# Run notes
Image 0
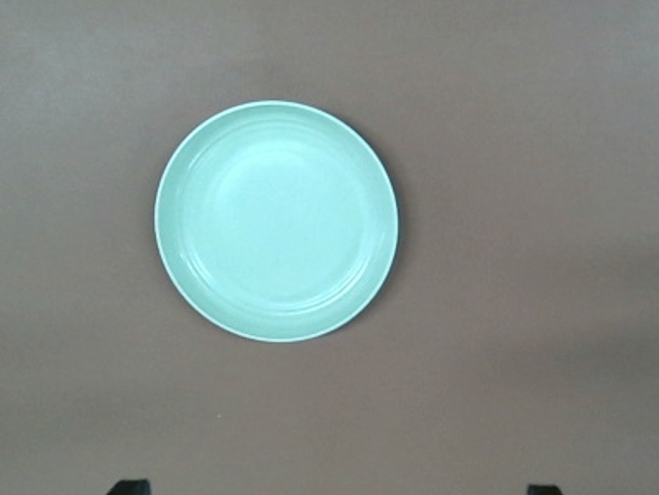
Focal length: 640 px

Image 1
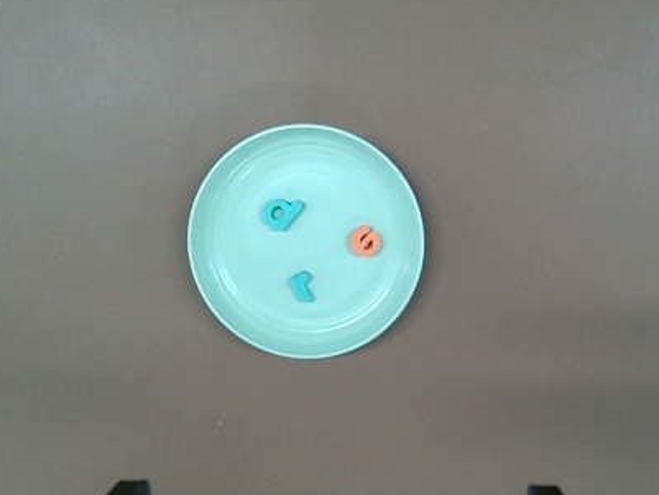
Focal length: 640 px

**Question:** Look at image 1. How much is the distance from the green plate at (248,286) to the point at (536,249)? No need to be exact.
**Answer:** Around 254 mm.

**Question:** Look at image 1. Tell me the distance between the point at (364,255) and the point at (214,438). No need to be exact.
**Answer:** Just about 222 mm.

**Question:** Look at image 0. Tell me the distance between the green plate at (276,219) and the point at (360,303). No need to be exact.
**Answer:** They're about 100 mm apart.

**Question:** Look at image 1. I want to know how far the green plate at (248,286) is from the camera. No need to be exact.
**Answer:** 565 mm from the camera.

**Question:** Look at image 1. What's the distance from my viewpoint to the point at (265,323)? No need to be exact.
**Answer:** It's about 564 mm away.

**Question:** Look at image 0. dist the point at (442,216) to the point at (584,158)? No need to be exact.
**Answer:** About 127 mm.

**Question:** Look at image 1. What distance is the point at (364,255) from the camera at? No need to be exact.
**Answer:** About 551 mm from the camera.

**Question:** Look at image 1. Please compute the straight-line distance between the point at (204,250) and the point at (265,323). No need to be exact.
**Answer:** 81 mm

